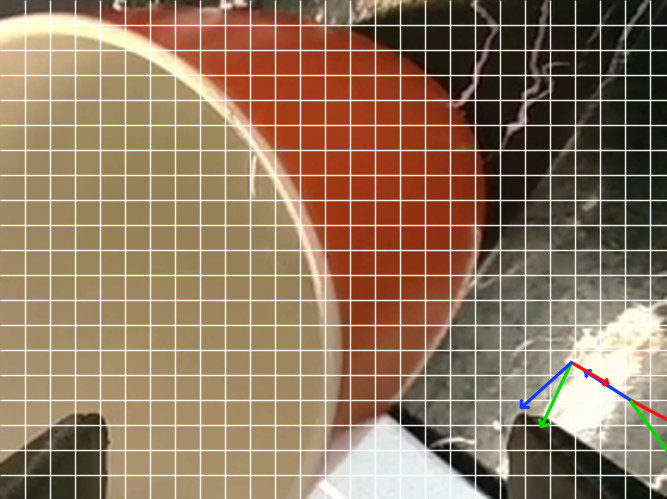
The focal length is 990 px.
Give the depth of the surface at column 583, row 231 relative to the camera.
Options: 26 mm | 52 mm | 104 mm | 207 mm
207 mm
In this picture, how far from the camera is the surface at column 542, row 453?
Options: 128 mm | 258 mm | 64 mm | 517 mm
128 mm
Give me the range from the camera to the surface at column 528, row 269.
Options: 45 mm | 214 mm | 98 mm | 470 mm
214 mm
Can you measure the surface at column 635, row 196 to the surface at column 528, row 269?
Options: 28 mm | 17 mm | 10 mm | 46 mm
28 mm
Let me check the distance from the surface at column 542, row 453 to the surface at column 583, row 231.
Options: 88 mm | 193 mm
88 mm
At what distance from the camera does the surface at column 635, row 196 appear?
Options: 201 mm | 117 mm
201 mm
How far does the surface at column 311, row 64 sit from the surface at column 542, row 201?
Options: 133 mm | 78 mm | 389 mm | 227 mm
78 mm
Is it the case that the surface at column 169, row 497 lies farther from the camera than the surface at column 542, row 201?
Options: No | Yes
No
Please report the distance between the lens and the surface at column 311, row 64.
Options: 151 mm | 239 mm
151 mm
